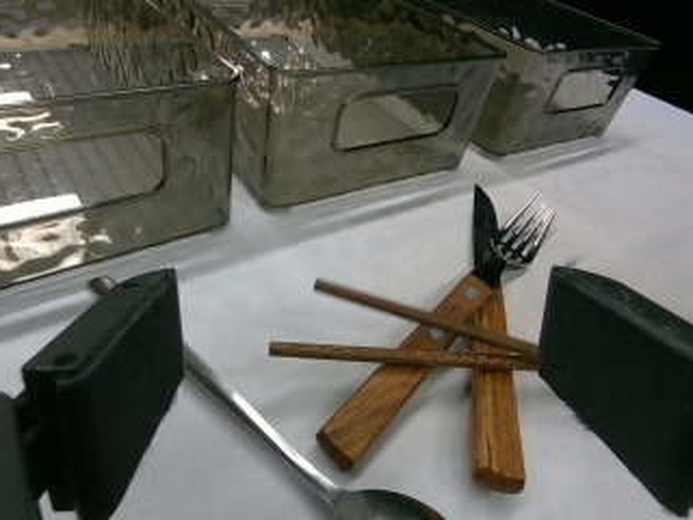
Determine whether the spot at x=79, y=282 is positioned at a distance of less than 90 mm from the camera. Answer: no
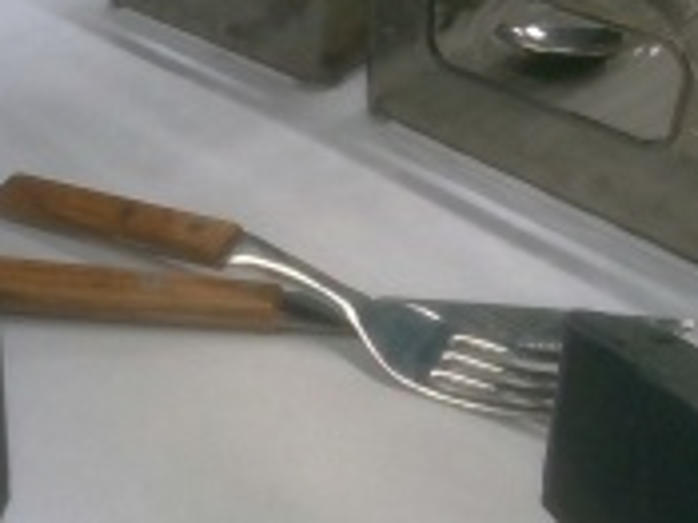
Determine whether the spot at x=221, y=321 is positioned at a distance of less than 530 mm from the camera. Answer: yes
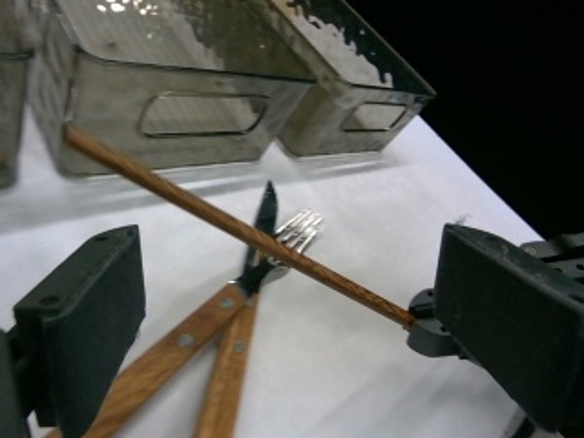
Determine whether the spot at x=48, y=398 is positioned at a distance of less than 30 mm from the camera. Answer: no
